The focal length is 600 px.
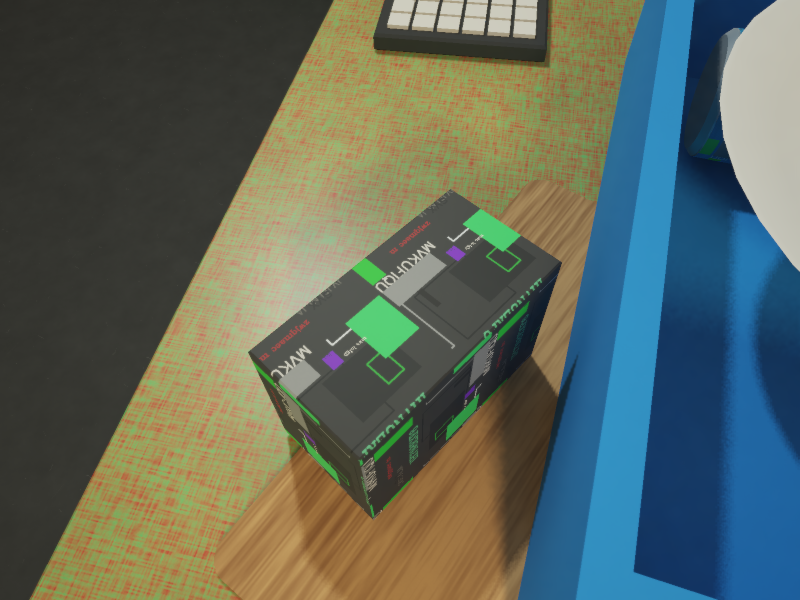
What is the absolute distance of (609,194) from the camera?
0.307 metres

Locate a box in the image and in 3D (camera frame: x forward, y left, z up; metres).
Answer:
[407, 346], at (0.224, -0.003, -0.017)

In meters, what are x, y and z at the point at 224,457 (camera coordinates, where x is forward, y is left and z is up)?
(0.287, 0.084, -0.075)

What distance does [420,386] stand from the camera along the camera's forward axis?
21.5 centimetres

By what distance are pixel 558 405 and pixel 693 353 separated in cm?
8.0

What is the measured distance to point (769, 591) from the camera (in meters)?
0.245

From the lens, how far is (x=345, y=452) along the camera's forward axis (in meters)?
0.210

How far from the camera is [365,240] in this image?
359mm

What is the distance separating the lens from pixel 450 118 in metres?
0.419

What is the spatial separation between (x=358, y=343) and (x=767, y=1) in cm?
35.3

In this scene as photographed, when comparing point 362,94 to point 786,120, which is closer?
point 786,120

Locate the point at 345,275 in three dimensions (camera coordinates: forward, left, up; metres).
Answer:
(0.243, 0.022, 0.010)

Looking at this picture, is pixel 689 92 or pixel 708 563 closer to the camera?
pixel 708 563

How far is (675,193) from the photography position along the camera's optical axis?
36.8 centimetres

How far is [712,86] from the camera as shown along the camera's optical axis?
34.6 centimetres

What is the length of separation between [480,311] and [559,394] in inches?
3.50

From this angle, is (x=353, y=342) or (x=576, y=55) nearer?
(x=353, y=342)

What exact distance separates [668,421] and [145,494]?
248 millimetres
